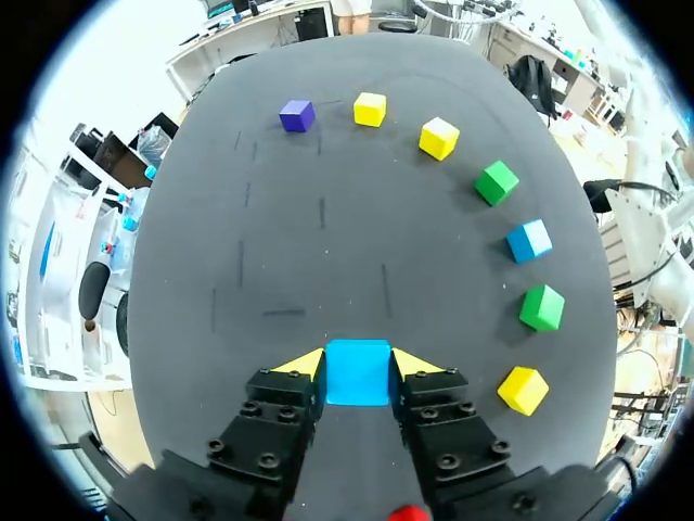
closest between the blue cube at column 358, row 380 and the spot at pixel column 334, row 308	blue cube at column 358, row 380
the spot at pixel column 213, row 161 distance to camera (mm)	243
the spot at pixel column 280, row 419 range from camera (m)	0.058
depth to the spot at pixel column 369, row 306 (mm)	182
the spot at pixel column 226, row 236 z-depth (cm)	20.8
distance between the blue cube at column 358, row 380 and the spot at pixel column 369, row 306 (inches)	3.5
